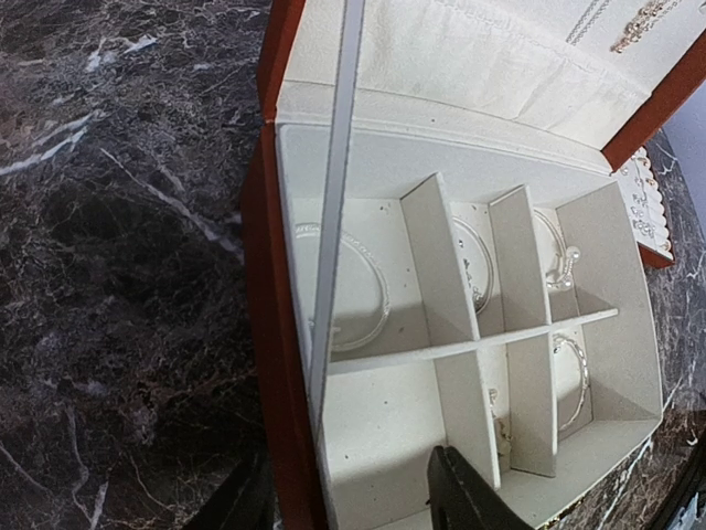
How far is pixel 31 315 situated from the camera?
0.121 m

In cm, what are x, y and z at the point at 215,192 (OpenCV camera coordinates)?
(-5.9, -3.4, 16.6)

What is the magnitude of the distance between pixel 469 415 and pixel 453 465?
87 millimetres

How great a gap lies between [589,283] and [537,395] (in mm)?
105

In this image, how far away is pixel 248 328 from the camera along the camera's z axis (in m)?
0.157

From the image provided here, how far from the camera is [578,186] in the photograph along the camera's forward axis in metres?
0.210

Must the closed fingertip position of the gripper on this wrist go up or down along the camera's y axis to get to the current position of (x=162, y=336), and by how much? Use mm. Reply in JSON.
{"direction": "up", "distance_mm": 25}

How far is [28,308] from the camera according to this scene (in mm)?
121

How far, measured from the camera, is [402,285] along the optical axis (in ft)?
0.607

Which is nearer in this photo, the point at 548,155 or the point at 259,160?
the point at 259,160

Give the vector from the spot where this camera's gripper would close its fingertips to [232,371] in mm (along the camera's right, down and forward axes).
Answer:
(-49, -10, 58)

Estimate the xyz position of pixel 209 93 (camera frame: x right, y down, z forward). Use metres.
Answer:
(-0.071, -0.091, 0.176)

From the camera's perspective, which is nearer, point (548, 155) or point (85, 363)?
point (85, 363)

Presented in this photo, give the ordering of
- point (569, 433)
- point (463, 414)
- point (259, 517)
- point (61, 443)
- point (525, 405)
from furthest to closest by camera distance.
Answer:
point (569, 433)
point (525, 405)
point (463, 414)
point (61, 443)
point (259, 517)

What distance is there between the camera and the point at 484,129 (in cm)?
15.9

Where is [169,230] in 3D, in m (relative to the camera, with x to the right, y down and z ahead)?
(-0.076, -0.016, 0.154)

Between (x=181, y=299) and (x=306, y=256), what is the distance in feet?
0.190

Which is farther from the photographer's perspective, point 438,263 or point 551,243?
point 551,243

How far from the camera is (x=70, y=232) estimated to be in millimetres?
136

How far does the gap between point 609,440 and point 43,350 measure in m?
0.300

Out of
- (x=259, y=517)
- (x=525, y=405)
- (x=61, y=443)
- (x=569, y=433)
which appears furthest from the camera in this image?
(x=569, y=433)

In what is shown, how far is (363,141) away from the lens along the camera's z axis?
13.7cm

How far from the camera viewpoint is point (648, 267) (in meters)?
0.316

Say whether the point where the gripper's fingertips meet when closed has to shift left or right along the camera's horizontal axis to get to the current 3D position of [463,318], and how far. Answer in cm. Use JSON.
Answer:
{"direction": "right", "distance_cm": 5.0}

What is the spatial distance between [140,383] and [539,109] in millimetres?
225

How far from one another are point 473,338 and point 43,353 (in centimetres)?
18.4

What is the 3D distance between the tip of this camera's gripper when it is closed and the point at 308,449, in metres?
0.013
